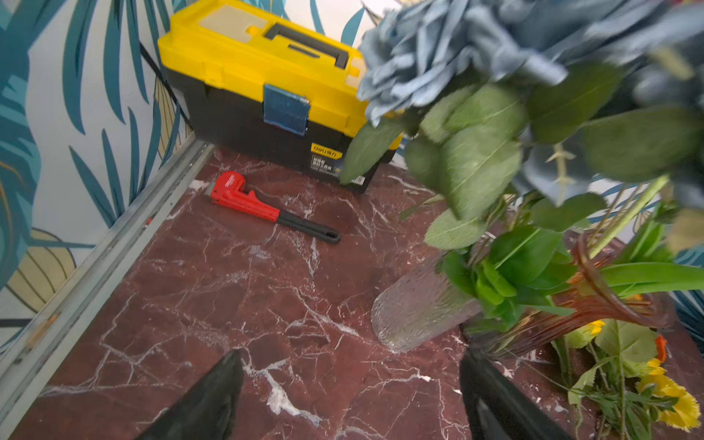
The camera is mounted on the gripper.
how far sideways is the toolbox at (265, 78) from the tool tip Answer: left by 120 millimetres
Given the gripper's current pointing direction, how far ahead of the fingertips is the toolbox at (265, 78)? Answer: approx. 327 millimetres
